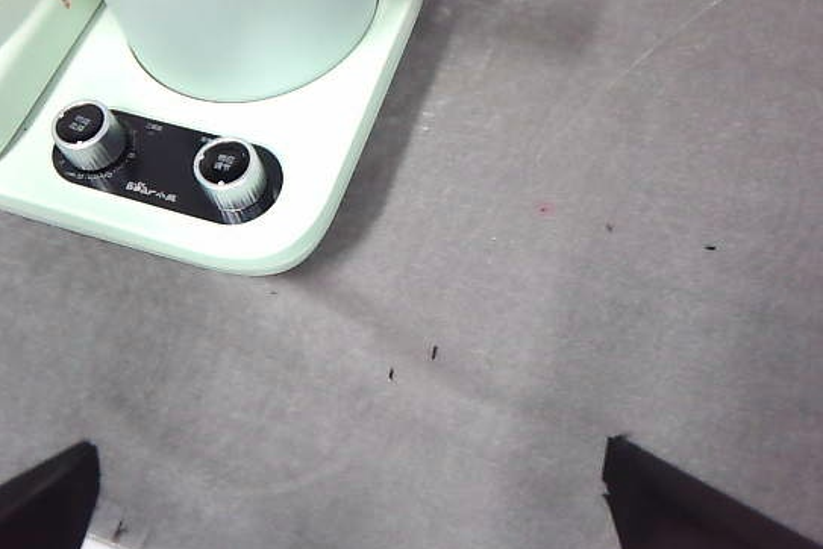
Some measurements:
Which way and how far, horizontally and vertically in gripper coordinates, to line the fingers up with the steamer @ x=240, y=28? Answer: 5.5 cm to the left; 7.4 cm up.
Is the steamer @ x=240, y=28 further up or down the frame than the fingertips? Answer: Up.
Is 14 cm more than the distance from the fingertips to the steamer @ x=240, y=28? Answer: Nope.
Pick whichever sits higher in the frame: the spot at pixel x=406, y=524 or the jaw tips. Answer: The jaw tips.
